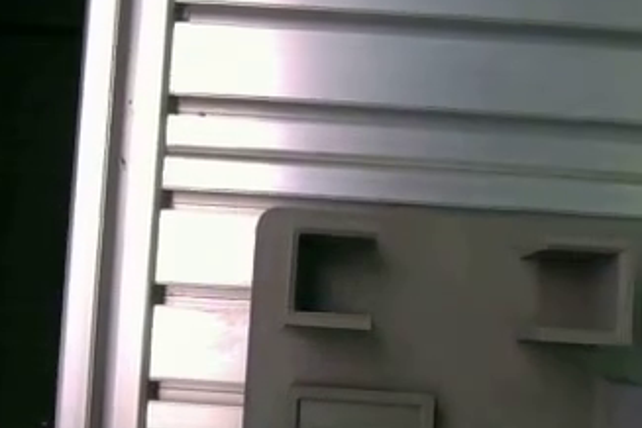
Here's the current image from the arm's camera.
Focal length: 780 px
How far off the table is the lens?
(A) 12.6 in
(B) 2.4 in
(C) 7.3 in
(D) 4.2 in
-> (A) 12.6 in
